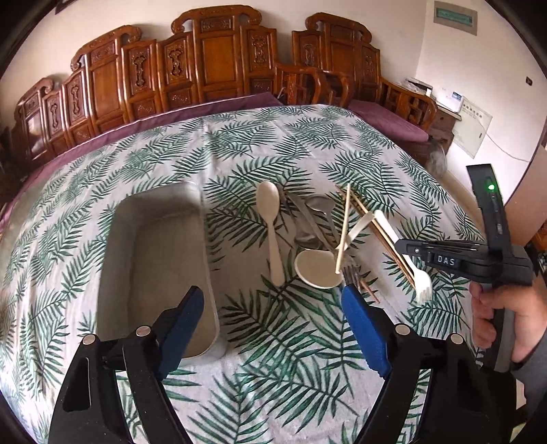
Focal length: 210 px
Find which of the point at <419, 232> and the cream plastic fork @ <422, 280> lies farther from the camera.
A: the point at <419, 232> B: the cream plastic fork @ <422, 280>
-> A
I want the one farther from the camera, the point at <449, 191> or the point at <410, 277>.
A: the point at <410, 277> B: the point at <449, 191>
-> B
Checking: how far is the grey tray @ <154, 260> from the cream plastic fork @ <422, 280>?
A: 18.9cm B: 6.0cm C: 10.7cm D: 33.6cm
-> D
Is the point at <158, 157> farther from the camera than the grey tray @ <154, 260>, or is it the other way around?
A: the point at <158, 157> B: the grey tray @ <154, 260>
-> A
